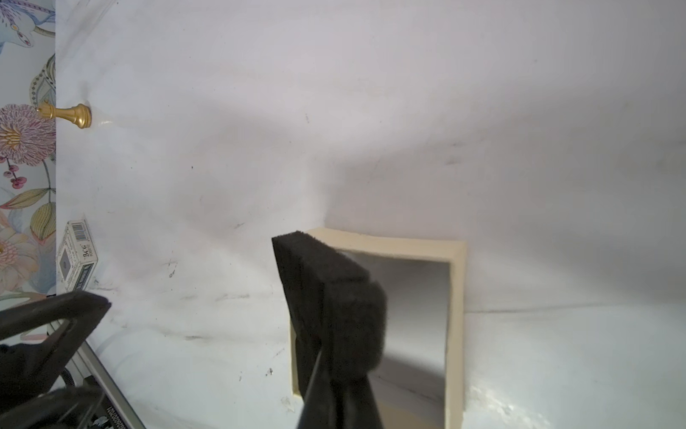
Check: the surface at x=576, y=366 nearer than 19 centimeters to camera? Write 1 for yes and 0 for no. Answer: 1
Depth-wise, which is further back, the surface at x=558, y=376 or the surface at x=383, y=400? Answer: The surface at x=383, y=400
Camera distance of the surface at x=327, y=63 in cm? Round it. Answer: 17 centimeters
how far is the surface at x=576, y=366 from the surface at x=383, y=400 in real life
I need it in cm. Round it. Answer: 9 centimeters
How far do you reckon the surface at x=327, y=63 is from the surface at x=618, y=152 in cm? Round it. Answer: 14 centimeters
Now determine: the surface at x=342, y=215 or the surface at x=618, y=152, which is farther from the camera? Answer: The surface at x=342, y=215
